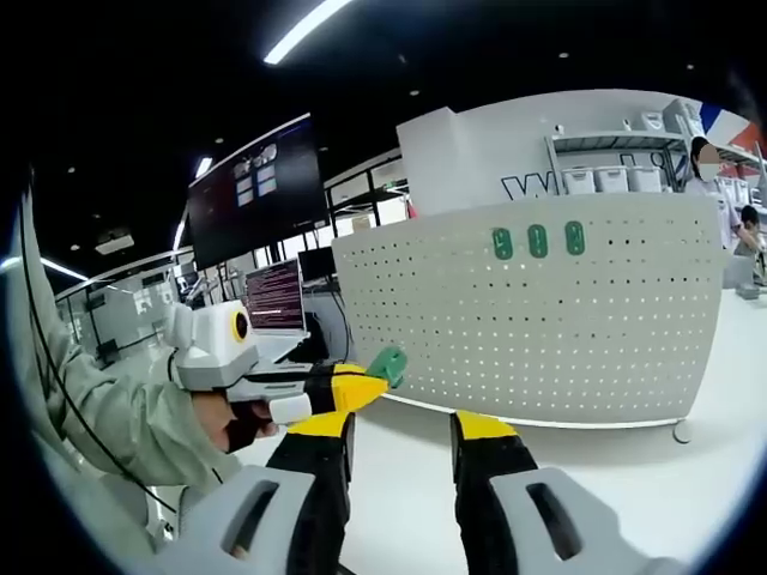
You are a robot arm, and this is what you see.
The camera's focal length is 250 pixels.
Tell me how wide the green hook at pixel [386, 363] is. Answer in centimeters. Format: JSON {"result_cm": 2.7}
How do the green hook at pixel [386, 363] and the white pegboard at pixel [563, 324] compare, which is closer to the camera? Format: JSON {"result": "green hook"}
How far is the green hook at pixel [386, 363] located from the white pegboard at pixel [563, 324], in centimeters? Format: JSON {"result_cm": 26.1}
